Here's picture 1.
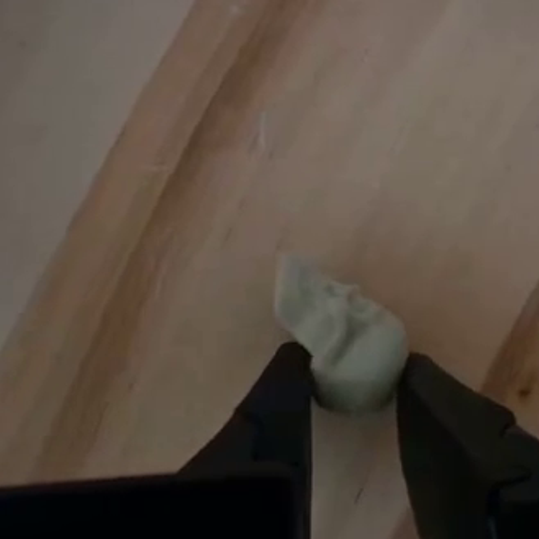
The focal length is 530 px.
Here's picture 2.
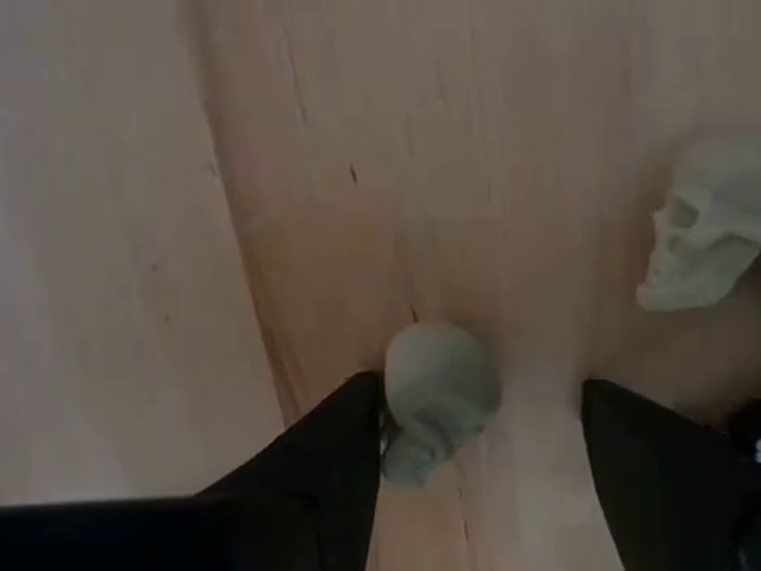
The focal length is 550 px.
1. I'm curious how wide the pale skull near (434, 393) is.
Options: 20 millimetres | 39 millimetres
20 millimetres
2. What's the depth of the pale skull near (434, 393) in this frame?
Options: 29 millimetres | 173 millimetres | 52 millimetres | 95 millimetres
95 millimetres
